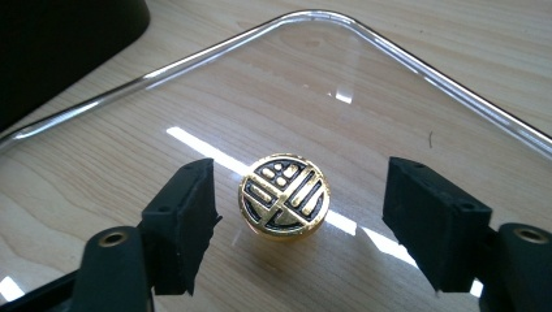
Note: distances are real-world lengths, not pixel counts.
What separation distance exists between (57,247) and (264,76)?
13.8 centimetres

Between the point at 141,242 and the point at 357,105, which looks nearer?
the point at 141,242

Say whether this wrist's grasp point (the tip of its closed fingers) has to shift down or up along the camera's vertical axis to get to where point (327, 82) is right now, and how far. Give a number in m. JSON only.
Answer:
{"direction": "up", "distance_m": 0.051}

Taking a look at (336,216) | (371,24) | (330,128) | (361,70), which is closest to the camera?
(336,216)

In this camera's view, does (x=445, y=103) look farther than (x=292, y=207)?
Yes

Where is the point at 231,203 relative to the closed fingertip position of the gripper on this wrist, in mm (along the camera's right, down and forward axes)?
(-29, 15, 18)

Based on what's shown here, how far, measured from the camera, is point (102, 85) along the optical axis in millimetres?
181

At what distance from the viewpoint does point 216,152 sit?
5.80 inches

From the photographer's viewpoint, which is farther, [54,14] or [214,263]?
[54,14]

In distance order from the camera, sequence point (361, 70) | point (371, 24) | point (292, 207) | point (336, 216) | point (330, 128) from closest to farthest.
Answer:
point (292, 207) → point (336, 216) → point (330, 128) → point (361, 70) → point (371, 24)

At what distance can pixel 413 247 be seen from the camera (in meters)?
0.080

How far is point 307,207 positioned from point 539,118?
14.6 cm

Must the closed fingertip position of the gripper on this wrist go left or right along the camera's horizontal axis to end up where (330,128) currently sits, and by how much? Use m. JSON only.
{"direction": "right", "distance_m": 0.021}

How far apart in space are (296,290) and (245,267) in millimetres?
22

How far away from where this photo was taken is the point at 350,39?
195mm

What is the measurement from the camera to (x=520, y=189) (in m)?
0.129

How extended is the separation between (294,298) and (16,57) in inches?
7.33

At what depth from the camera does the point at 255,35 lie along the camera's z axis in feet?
0.663

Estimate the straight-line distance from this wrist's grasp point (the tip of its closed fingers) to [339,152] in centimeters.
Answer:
4.0

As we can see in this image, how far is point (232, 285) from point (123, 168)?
83 mm

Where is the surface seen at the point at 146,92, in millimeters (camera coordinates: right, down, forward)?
(-80, -39, 174)

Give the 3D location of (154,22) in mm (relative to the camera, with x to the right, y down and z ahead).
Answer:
(-94, -104, 218)

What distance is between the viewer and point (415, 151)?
14.2cm

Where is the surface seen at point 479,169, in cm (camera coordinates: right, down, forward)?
(9.8, 0.7, 13.5)

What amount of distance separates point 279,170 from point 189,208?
4.3 cm

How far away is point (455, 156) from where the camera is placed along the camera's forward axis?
0.140m

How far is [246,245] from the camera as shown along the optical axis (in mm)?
120
